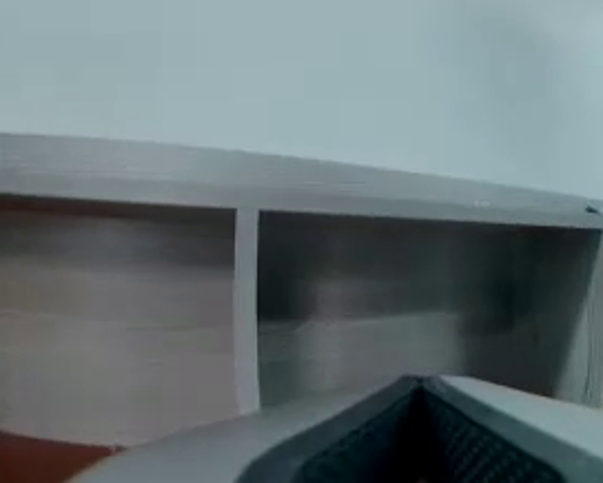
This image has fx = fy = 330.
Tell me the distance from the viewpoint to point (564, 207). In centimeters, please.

Approximately 31.8 centimeters.

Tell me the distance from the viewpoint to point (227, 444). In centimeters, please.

Approximately 7.2 centimeters.

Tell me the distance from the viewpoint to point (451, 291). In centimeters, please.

Approximately 33.3 centimeters.

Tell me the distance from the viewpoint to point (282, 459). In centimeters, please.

Approximately 6.5 centimeters.

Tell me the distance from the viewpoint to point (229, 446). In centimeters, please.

Approximately 7.1 centimeters.

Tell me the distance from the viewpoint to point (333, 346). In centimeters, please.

Approximately 31.4 centimeters.

